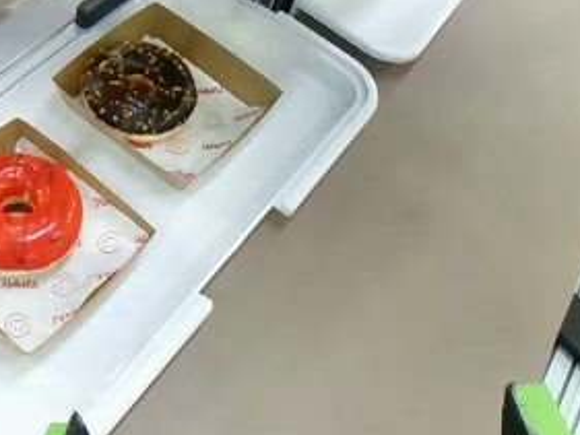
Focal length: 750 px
Tell me if the white display tray seen at (273, 178) is beyond 80 cm from the camera. Return a boolean.
False
Which of the two, the spot at (81, 184) or the spot at (362, 174), is further from the camera?
The spot at (362, 174).
Please report the distance between the lens and the desk seen at (397, 252). [centimetres]
61.2 cm.
